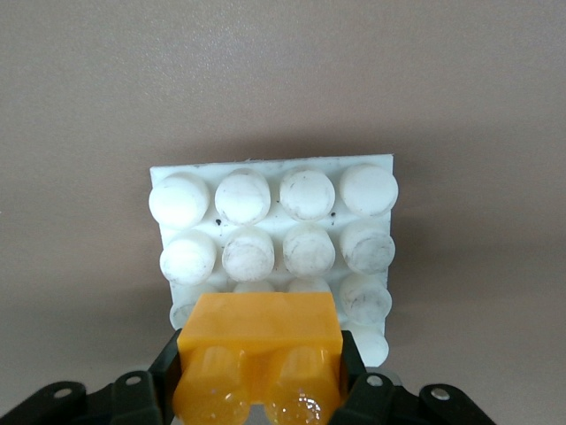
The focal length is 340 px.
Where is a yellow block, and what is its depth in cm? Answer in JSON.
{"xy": [266, 349], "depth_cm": 12.5}
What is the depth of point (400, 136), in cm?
18.5
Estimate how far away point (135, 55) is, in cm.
16.6
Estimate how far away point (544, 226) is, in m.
0.206
